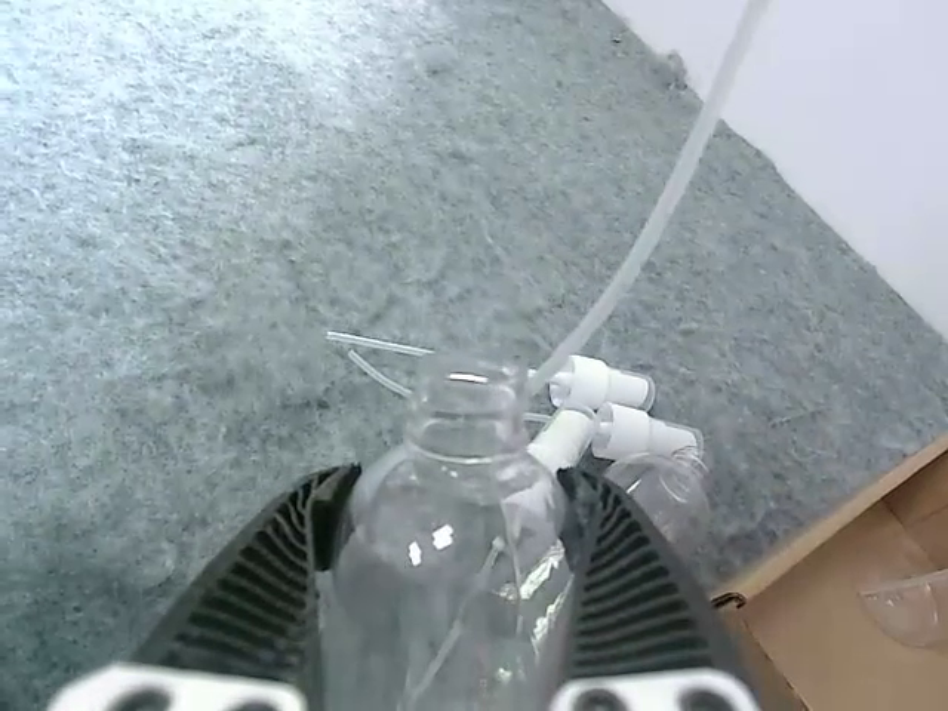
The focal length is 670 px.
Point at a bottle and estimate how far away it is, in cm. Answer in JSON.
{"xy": [446, 584], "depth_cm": 11.5}
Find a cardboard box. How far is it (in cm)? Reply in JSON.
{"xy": [824, 658], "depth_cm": 26.8}
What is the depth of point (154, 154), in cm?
30.2
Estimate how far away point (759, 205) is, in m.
0.452
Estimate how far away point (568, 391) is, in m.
0.287
